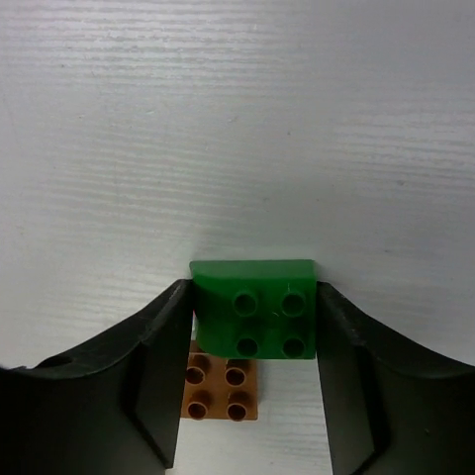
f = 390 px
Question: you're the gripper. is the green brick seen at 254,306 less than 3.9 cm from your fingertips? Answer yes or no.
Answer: yes

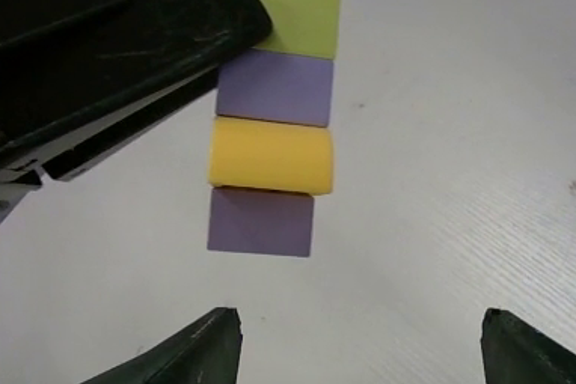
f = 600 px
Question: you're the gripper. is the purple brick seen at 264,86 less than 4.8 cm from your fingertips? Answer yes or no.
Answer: no

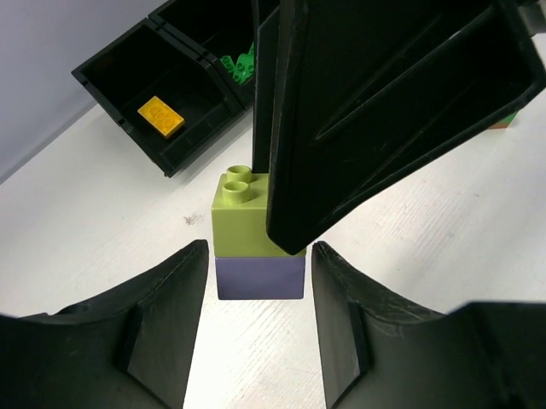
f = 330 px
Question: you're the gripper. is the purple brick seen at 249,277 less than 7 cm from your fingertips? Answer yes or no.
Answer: yes

